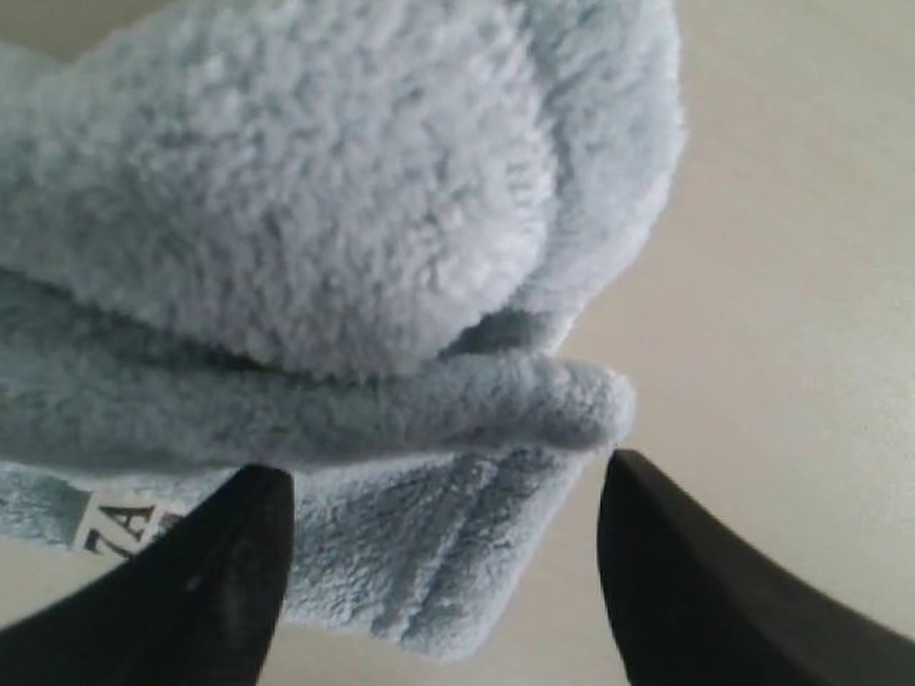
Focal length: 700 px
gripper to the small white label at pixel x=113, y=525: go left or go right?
left
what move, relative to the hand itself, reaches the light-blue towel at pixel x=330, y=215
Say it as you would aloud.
one inch to the left; two inches up; one inch back
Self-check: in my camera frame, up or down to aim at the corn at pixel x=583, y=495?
can't see any corn
